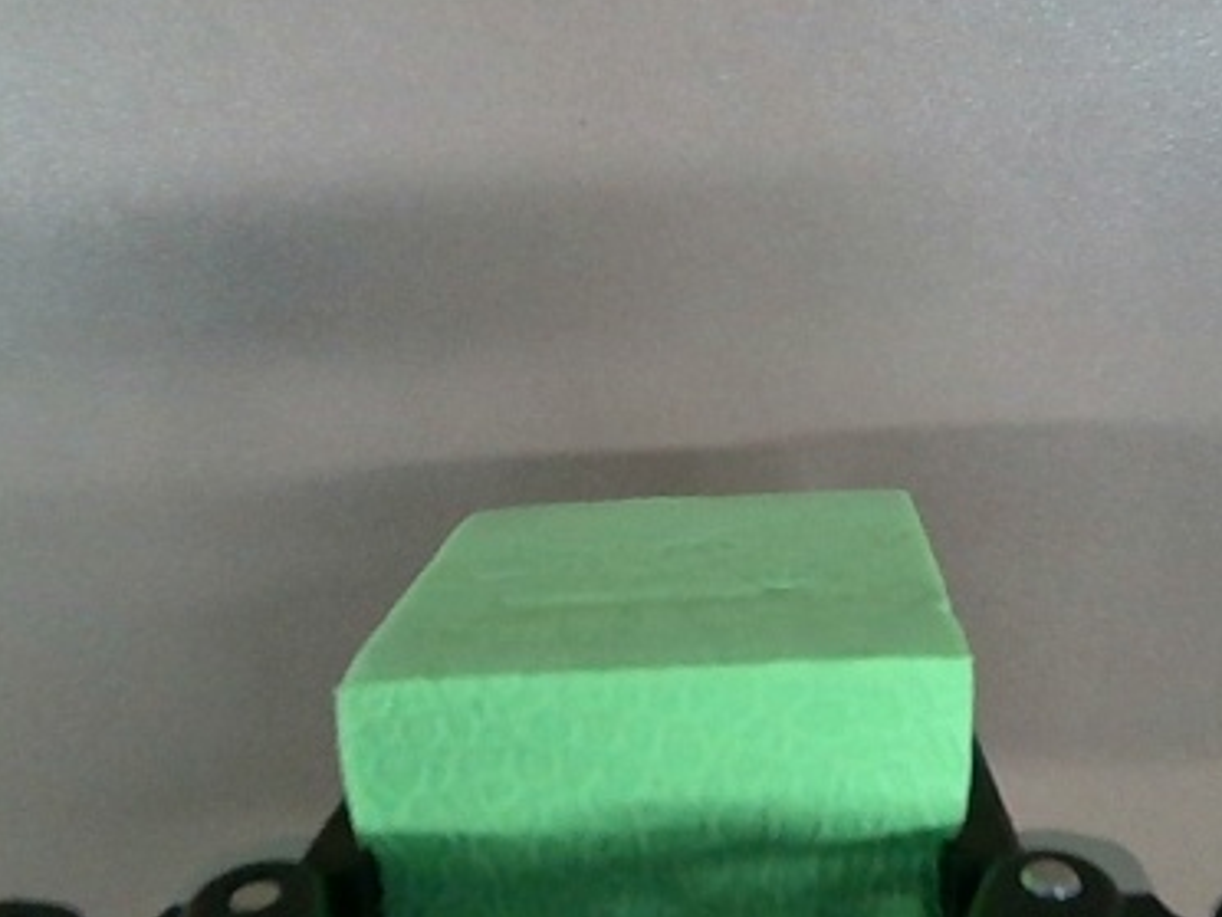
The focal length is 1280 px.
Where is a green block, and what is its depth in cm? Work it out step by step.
Pixel: (655, 737)
Endpoints: (346, 783), (967, 783)
Size in pixels = 967 - 346 = 621 px
Actual size ~ 6.0 cm
Distance = focal length * actual size / size in pixels = 1280 * 6.0 / 621 = 12.4 cm
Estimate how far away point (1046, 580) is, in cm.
23.0
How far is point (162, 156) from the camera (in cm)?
22.6
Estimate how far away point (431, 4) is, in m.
0.22
